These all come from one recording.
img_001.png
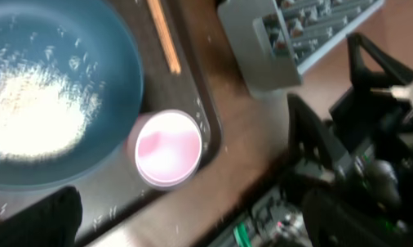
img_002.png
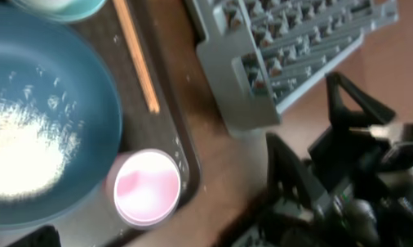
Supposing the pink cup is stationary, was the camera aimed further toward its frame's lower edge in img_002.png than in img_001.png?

no

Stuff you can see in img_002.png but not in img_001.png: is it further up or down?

up

